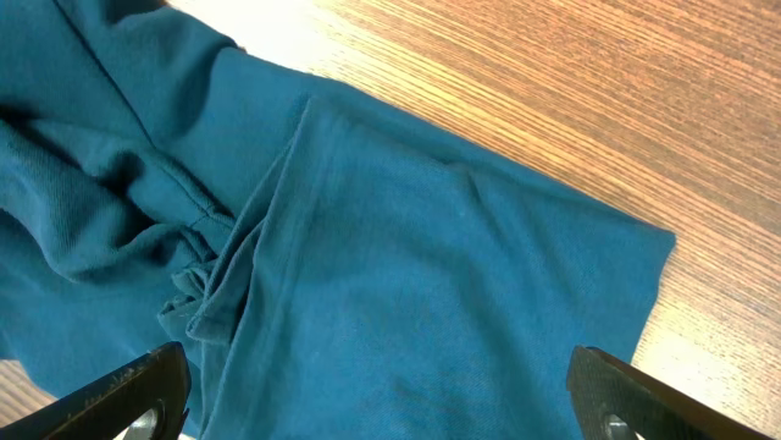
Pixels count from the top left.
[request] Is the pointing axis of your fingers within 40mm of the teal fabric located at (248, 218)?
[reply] no
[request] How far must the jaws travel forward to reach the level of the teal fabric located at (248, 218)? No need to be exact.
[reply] 5in or so.
